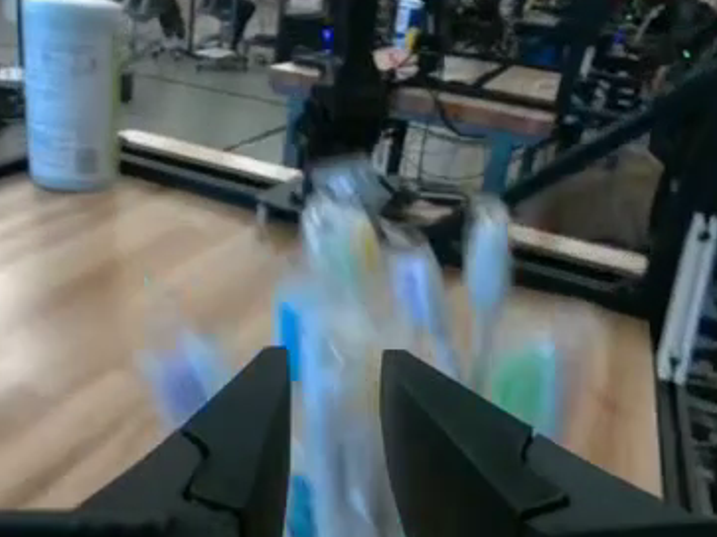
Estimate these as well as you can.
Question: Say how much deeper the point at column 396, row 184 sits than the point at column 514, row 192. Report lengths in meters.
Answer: 0.168

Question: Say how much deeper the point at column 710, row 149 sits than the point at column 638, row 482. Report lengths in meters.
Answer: 0.155

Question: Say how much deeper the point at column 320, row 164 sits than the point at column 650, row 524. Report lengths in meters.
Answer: 0.676

